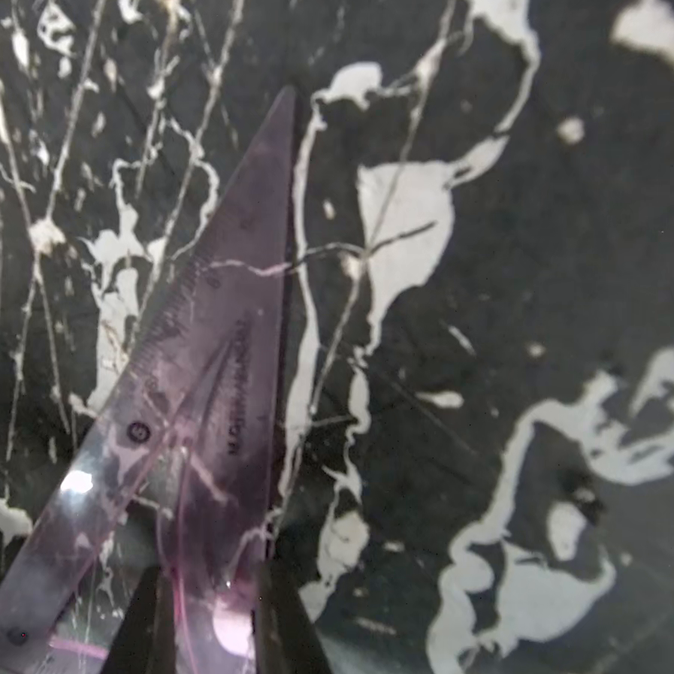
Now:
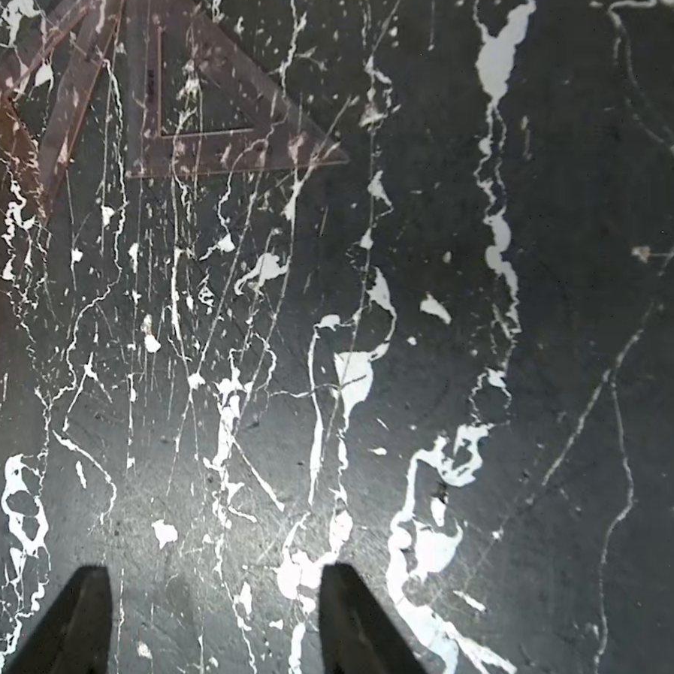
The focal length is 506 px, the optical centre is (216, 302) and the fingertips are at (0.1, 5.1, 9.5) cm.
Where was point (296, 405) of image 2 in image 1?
[262, 294]
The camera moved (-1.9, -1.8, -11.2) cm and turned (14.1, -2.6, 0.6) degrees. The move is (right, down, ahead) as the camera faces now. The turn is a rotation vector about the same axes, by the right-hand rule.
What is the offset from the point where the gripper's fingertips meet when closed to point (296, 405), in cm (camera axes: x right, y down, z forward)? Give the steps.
In image 1: (262, 294)
Lens distortion: small, but non-square pixels can throw off triangulation
Depth by eye ≈ 19.6 cm
Right of the camera ≈ 3.1 cm
Down from the camera ≈ 3.7 cm
From the fingertips = (right, down, depth) − fingertips = (3.1, 3.7, 19.6) − (0.1, 5.1, 9.5) = (3.0, -1.4, 10.1) cm
Would closing now pinch that exact spot? no
